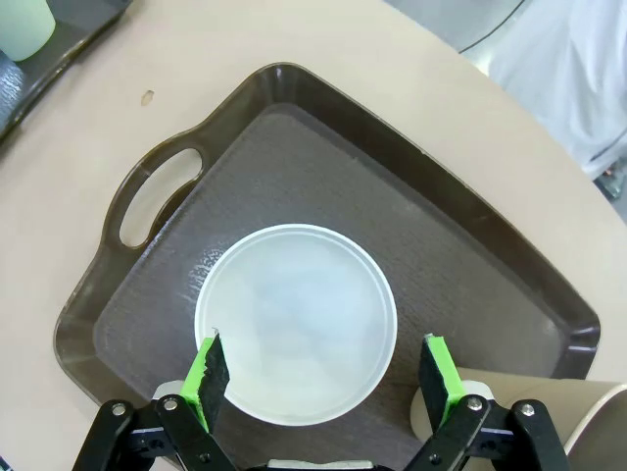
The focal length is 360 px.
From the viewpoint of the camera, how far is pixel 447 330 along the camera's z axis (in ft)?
0.837

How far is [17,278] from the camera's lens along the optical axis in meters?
0.219

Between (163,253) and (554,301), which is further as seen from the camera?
(554,301)

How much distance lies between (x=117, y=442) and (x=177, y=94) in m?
0.266

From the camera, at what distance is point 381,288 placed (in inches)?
8.14

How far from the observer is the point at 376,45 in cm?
29.3

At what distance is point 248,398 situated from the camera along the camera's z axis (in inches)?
7.33

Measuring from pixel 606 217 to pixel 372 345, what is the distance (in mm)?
320

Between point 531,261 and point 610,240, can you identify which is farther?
point 610,240

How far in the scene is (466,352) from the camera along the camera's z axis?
0.254 metres

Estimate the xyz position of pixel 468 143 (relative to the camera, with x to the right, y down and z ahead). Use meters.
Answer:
(0.134, -0.089, 0.289)

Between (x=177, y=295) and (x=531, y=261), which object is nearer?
(x=177, y=295)

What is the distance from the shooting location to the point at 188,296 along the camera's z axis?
23.4cm

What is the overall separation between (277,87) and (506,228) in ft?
0.695

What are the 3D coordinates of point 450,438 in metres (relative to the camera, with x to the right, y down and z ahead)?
(0.033, 0.048, 0.075)

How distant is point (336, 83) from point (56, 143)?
25.0cm

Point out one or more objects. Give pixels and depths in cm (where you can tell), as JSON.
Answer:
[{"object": "dark textured mat", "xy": [441, 266], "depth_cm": 26.3}, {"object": "brown cup", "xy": [588, 423]}]

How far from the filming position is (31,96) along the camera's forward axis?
237 millimetres
